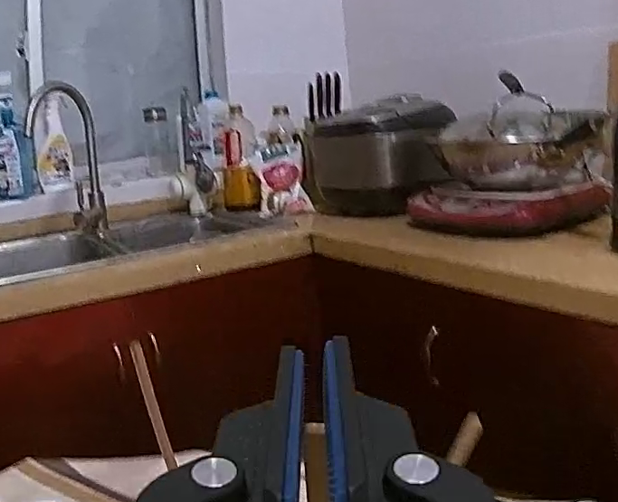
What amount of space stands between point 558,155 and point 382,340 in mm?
450

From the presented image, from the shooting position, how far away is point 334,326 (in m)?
1.097

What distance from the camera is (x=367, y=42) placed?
5.550 feet

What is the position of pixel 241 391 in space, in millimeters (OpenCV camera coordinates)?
(-131, 273, 1052)

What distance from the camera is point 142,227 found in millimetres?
1310

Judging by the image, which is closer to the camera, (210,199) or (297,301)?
(297,301)

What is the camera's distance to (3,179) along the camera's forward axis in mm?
1251

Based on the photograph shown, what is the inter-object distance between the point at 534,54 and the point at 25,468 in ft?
4.334

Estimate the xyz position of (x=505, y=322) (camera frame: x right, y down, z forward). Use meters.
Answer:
(0.270, 0.100, 0.728)

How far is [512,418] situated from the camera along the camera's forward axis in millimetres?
742

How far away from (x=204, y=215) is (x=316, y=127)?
0.399m

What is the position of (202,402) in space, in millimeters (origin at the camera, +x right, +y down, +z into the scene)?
(-200, 286, 1004)

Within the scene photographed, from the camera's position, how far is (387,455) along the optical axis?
0.090 m

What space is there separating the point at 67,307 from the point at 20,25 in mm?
1013

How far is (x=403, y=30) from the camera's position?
5.078 feet

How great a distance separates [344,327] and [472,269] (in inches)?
14.73

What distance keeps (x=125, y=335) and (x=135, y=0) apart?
116.1cm

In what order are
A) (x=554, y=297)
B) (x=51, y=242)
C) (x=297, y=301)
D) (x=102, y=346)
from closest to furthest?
(x=554, y=297), (x=102, y=346), (x=297, y=301), (x=51, y=242)

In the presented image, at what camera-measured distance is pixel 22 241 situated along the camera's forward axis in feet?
4.002

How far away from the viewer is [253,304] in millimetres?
1044

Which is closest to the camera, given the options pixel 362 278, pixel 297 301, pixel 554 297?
pixel 554 297

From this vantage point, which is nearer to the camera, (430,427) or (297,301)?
(430,427)

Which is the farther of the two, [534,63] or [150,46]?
[150,46]
